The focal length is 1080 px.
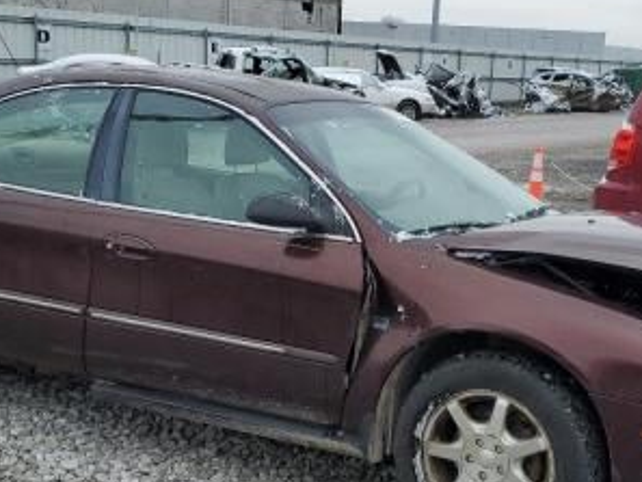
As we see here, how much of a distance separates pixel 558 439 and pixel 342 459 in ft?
4.10

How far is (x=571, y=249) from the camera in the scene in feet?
11.6

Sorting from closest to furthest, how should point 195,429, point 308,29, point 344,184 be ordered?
1. point 344,184
2. point 195,429
3. point 308,29

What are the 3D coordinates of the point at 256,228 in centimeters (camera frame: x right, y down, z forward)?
(-23, -4, 386)

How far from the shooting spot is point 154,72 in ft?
14.7

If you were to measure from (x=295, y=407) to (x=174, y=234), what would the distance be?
0.79 metres

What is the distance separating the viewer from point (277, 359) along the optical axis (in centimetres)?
379

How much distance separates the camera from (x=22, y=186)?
4.44 metres

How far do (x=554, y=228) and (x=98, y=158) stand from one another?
1789 mm

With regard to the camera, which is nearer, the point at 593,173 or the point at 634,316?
the point at 634,316

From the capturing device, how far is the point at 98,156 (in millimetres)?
4307

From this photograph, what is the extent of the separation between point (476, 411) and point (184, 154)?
1.52 meters

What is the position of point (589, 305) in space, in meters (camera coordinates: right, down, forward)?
(0.84, 0.20, 3.35)

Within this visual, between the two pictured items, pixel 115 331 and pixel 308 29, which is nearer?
pixel 115 331

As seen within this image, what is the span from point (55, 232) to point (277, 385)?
1141mm

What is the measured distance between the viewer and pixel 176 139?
4.21 metres

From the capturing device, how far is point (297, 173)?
3.90 m

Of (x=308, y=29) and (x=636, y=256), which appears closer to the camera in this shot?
(x=636, y=256)

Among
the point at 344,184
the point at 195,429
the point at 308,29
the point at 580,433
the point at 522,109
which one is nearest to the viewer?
the point at 580,433

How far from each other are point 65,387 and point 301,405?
1681 mm

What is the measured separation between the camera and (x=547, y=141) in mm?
22577

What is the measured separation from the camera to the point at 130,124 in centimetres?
431

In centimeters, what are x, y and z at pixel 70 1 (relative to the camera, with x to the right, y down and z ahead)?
(-1038, -990, 4582)
